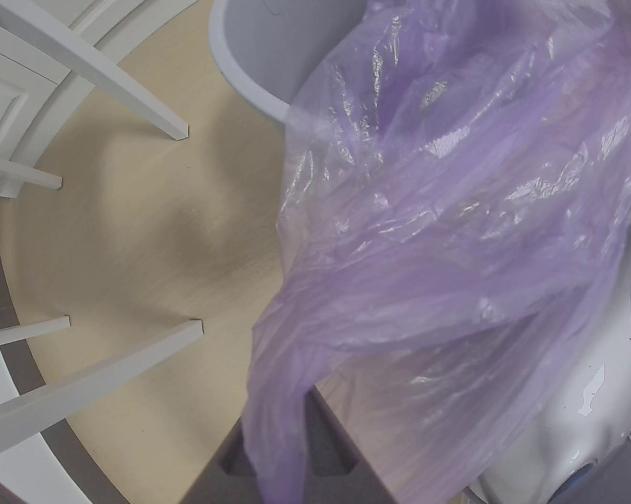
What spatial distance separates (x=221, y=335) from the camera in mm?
352

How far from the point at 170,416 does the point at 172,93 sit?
24.47 inches

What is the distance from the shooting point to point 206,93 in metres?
0.361

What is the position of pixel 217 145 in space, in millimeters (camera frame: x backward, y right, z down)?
(-358, -156, -175)

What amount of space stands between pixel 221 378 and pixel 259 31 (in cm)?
44.8

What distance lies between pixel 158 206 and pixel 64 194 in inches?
12.01

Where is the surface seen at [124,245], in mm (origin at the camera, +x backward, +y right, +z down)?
(-368, -347, -14)

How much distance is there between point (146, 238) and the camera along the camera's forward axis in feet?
1.196

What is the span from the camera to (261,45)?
162mm

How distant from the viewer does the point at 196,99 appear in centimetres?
36.2

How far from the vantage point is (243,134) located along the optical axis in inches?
14.01

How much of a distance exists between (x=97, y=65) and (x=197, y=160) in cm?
21.0

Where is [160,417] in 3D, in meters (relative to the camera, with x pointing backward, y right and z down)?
(-0.362, -0.295, 0.328)

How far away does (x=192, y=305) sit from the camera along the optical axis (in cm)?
35.7

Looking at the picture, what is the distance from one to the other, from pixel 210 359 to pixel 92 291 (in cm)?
29.8

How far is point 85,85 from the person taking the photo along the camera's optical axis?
35.0 centimetres

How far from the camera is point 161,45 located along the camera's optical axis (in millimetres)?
367

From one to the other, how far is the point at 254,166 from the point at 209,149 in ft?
0.290
